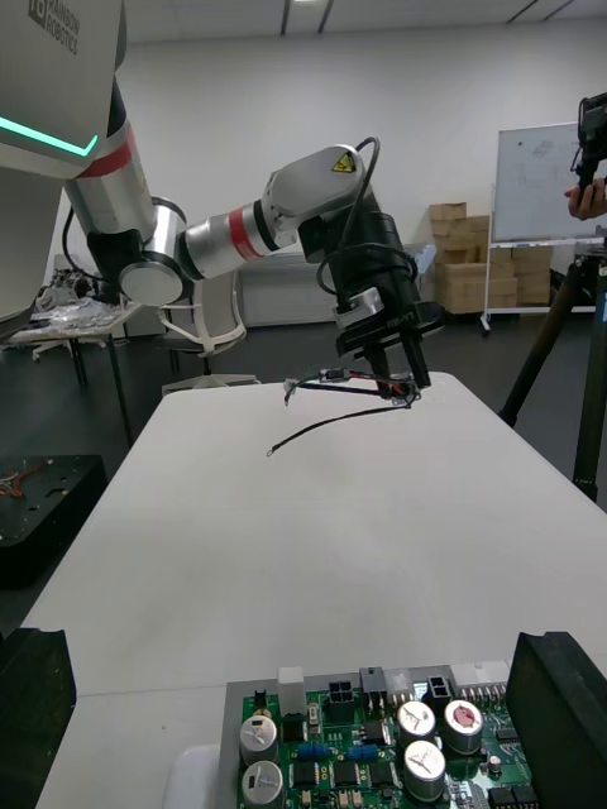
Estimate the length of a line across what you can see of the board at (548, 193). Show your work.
Real size ≈ 91.9 cm
Endpoints: (545, 126), (550, 238)
Size in the image = √((550 − 545)² + (238 − 126)²) = 112 px
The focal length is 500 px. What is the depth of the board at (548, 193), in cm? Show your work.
Depth = focal length × real size / size in the image = 500 × 91.9 / 112 = 410.3 cm
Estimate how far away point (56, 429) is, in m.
2.97
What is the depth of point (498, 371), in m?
3.57
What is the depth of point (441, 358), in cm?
398.7
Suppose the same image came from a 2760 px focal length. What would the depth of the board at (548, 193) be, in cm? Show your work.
Depth = focal length × real size / size in the image = 2760 × 91.9 / 112 = 2264.7 cm
